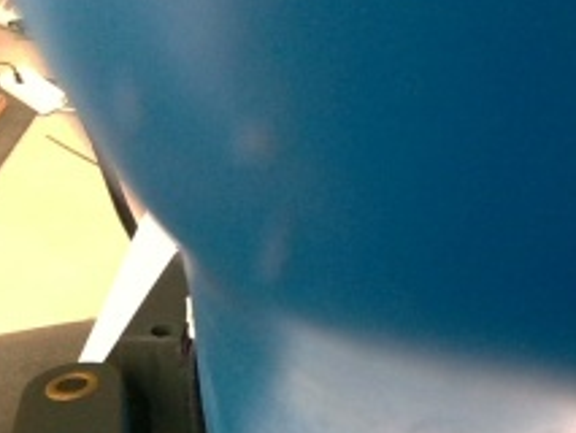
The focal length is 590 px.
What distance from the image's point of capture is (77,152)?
1.80 meters

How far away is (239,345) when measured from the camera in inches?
2.37

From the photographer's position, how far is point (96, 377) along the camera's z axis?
0.245ft

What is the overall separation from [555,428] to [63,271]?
1.52 m

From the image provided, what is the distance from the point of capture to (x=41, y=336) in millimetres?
414

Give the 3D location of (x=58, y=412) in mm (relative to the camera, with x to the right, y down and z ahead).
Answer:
(-27, 23, 69)

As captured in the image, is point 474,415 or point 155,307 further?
point 155,307

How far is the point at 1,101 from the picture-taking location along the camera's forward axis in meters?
1.99

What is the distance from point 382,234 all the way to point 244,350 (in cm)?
2.3

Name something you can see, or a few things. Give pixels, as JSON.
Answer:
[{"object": "bottle", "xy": [488, 98]}]

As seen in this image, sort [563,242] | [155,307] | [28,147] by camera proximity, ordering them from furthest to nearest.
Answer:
1. [28,147]
2. [155,307]
3. [563,242]

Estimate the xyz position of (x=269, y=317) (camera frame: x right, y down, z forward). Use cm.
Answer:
(-0.2, 0.9, 5.4)

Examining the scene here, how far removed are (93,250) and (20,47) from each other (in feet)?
3.70

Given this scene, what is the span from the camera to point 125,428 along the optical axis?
0.222 ft

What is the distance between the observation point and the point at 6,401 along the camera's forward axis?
39.7 cm

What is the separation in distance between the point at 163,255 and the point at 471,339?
0.34 metres

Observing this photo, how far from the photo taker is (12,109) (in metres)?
1.97

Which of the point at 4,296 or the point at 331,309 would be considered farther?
the point at 4,296
